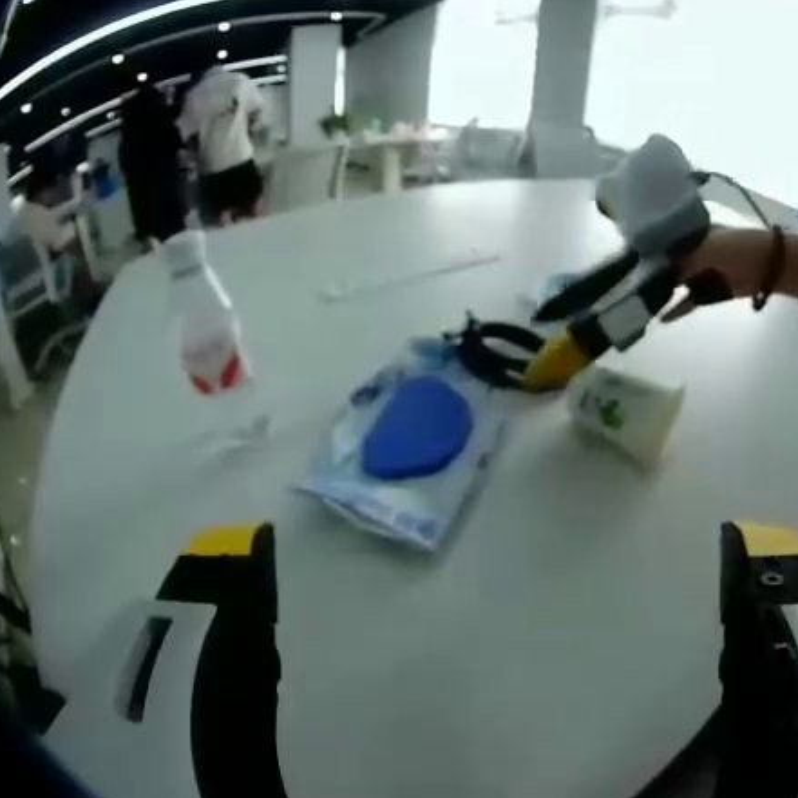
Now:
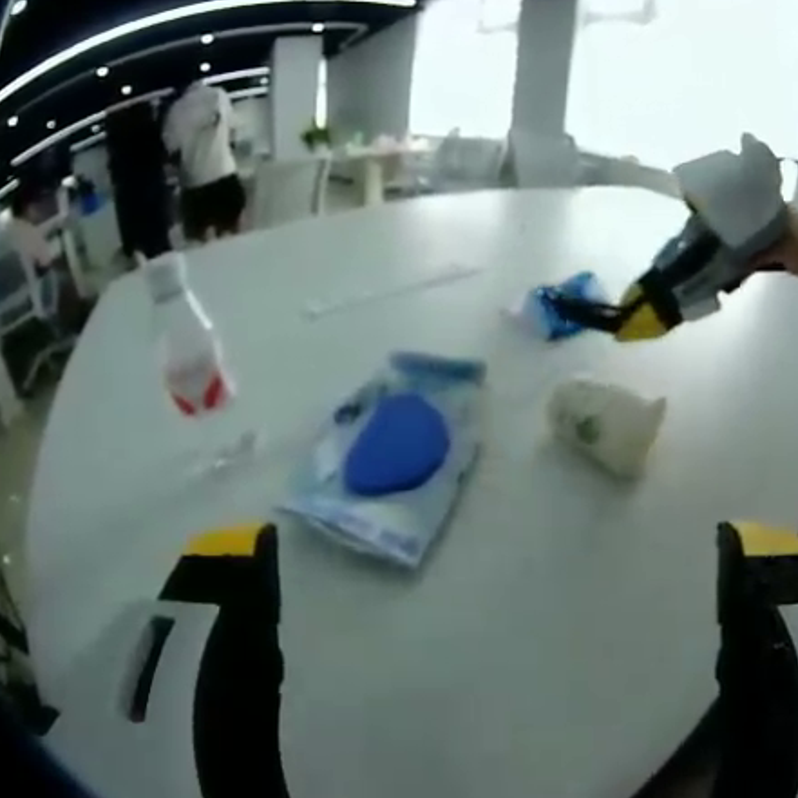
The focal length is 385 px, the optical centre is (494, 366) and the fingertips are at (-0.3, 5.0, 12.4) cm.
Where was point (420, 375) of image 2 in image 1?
[439, 359]
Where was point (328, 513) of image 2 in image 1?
[345, 495]
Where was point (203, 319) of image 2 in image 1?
[222, 297]
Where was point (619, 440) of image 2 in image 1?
[639, 428]
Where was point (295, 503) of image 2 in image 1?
[313, 485]
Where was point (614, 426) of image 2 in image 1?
[633, 413]
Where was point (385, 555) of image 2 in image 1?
[402, 538]
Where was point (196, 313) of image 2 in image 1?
[215, 291]
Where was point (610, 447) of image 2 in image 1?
[630, 435]
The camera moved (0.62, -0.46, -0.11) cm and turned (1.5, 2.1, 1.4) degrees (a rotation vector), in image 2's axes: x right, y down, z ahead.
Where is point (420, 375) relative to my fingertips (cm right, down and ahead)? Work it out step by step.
Match in image 1: (439, 359)
Lens distortion: small
Corrected for the turn = (439, 359) rotated by (-1.5, -2.1, -1.4) degrees = (424, 371)
Parallax in x = 424 - 420 = 4 px, too small to triangulate
Estimated depth ≈ 35.9 cm
Right of the camera = (x - centre x) × depth / focal length = (420 - 494) × 35.9 / 385 = -6.9 cm
Down from the camera = (y - centre y) × depth / focal length = (375 - 366) × 35.9 / 385 = 0.8 cm
Offset = (right, down, depth) - fingertips = (-6.9, 0.8, 35.9) - (-0.3, 5.0, 12.4) = (-6.6, -4.2, 23.5) cm
If I closed now, would that point be between the fingertips? no
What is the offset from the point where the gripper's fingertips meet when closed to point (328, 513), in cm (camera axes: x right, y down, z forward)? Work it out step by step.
Match in image 1: (345, 495)
Lens distortion: too large to triangulate
Estimated depth ≈ 22.0 cm
Right of the camera ≈ -10.8 cm
Down from the camera ≈ 9.5 cm
Offset = (right, down, depth) - fingertips = (-10.8, 9.5, 22.0) - (-0.3, 5.0, 12.4) = (-10.5, 4.5, 9.6) cm
If I closed now, would that point be between the fingertips? no
